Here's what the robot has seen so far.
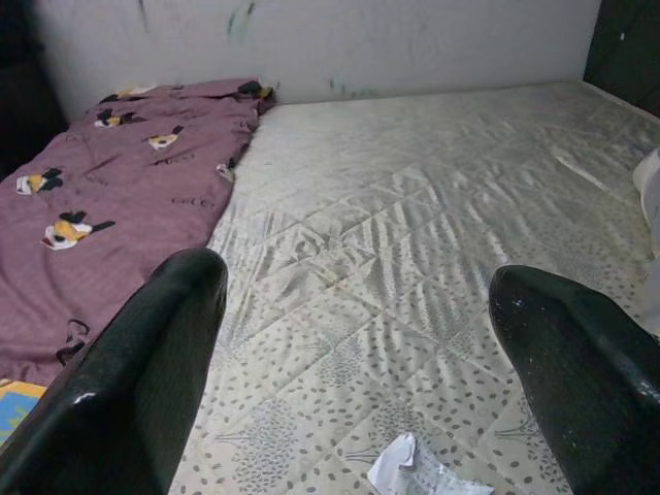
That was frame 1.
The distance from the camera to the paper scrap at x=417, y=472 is 16 inches.
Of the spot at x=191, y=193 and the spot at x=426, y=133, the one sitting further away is the spot at x=426, y=133.
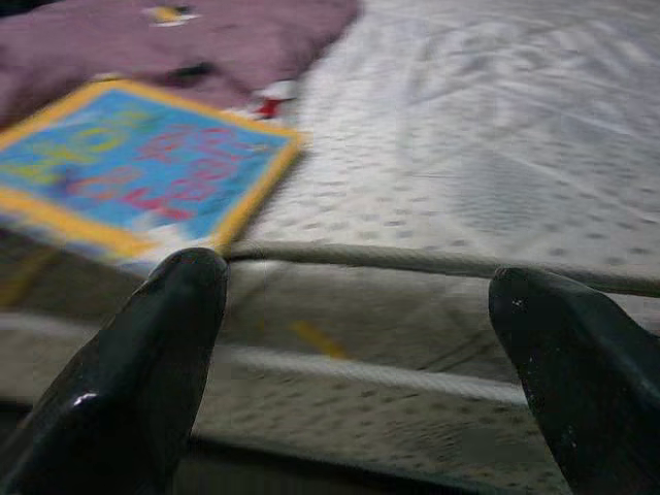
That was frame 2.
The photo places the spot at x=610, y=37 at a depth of 22 inches.
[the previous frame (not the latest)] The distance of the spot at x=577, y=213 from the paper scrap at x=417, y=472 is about 23 inches.
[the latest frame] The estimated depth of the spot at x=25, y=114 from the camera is 12 inches.
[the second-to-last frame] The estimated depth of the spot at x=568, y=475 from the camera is 3 inches.
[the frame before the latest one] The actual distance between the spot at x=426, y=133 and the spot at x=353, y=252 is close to 22 inches.
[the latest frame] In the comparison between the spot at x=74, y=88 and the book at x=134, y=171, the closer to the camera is the book at x=134, y=171.
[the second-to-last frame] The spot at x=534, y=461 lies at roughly 16 inches from the camera.
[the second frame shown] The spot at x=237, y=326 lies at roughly 10 inches from the camera.
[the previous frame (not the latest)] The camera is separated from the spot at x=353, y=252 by 28 inches.
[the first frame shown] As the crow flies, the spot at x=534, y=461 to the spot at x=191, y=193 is 30 inches.
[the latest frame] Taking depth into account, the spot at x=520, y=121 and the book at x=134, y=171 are 12 inches apart.
